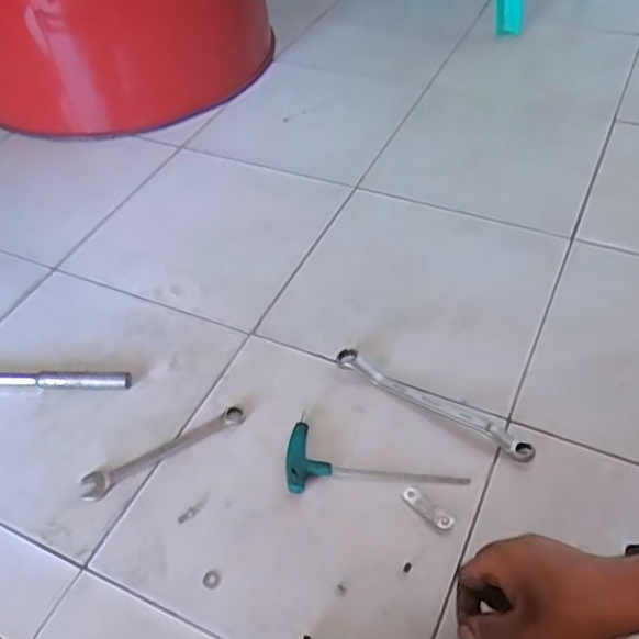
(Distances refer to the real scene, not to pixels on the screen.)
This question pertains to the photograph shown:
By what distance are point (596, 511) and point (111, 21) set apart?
3.378 ft

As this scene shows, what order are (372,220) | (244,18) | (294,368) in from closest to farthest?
(294,368) < (372,220) < (244,18)

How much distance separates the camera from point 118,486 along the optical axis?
64.6 cm

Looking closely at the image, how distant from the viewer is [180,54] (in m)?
1.212

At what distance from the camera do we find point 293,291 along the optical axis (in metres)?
0.798

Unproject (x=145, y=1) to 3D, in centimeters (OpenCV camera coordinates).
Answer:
(-29.0, -52.9, 110.1)

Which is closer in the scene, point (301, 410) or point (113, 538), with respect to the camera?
point (113, 538)

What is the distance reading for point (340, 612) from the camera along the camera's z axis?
55.7 centimetres

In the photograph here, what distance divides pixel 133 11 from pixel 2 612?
3.064 feet

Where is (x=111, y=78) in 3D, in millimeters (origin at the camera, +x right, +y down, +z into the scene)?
(-369, -428, 1175)

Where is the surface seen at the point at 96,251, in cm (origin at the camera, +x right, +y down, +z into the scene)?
(-30.5, -9.2, 90.5)

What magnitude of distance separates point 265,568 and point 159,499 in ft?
0.412

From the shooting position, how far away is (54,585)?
589 mm

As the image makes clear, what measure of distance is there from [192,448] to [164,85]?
816mm

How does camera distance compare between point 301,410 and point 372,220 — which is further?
point 372,220

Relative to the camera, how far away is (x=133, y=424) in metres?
0.693

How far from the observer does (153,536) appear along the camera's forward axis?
61.3cm

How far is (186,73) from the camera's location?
4.075 ft

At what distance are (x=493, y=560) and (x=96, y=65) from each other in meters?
1.039

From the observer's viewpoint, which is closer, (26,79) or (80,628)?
(80,628)

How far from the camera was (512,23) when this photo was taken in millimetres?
1310

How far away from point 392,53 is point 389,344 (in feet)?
2.615

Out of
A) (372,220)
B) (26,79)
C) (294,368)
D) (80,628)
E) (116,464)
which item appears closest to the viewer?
(80,628)
